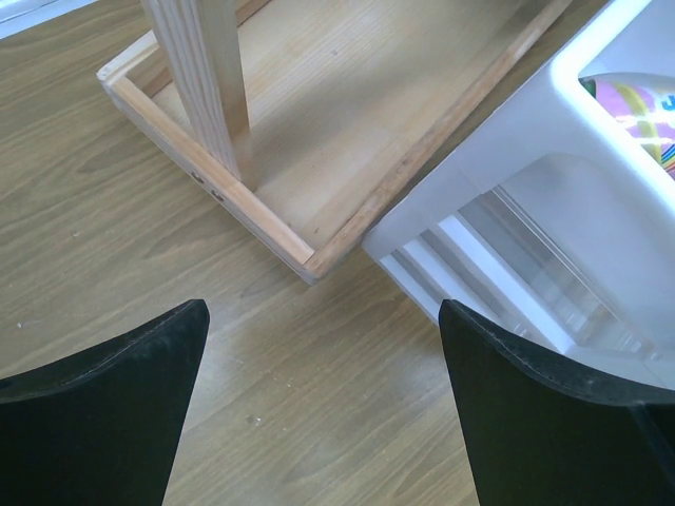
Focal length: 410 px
Seen from the camera, point (225,300) lies at a depth of 35 cm.
Point (113,132) appears at a camera distance of 36 cm.
Between point (113,132) and point (210,66), the distance is 23 cm.
The distance from the camera to point (487,452) is 10 cm.
Checking point (210,66) against point (196,396), the one with less depth is point (210,66).
The distance from the camera to point (411,150) is 35 cm.
Point (105,298) lies at roughly 34 cm from the camera.
A string stretched from point (196,396) to point (105,298) would measure 11 cm.
